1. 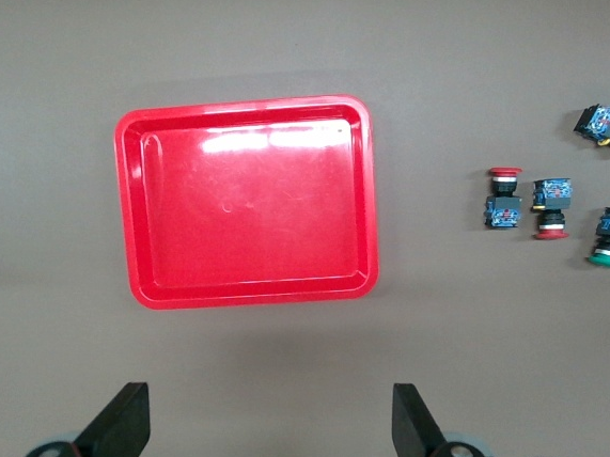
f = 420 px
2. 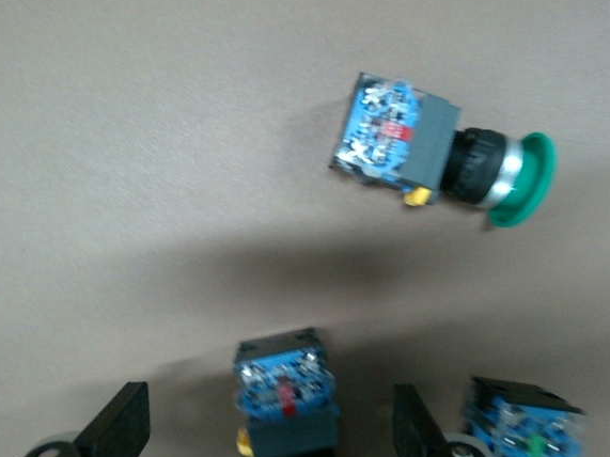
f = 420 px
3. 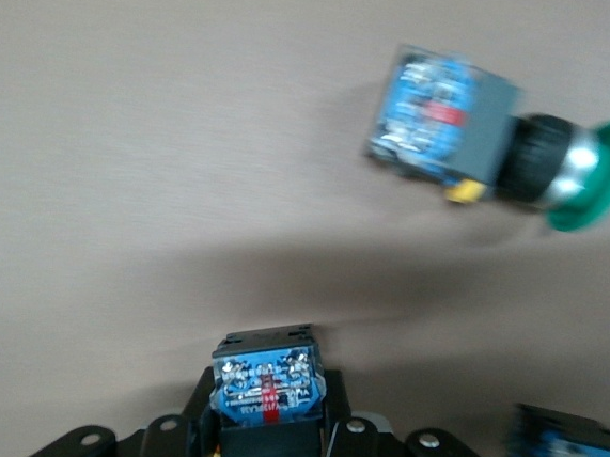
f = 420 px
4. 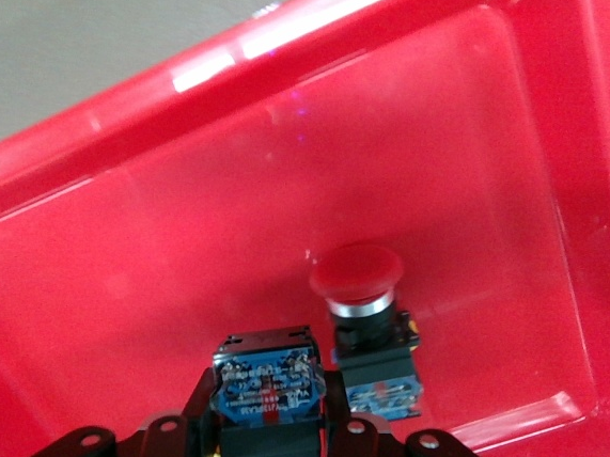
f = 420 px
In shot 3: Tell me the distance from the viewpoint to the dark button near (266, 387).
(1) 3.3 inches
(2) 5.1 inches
(2)
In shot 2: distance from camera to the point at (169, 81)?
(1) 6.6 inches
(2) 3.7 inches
(1)
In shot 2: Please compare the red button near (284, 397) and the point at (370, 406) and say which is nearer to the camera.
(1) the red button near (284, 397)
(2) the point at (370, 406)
(1)
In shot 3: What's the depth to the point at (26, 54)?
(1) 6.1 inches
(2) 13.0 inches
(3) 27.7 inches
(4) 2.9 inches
(1)
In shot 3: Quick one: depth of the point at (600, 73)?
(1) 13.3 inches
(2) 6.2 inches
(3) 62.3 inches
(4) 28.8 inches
(2)
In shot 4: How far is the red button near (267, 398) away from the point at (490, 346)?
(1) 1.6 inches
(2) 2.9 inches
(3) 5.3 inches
(3)
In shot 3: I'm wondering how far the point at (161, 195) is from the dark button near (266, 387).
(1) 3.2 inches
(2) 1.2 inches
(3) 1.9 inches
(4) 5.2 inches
(1)
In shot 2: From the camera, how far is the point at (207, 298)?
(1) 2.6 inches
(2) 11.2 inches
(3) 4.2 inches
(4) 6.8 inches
(4)
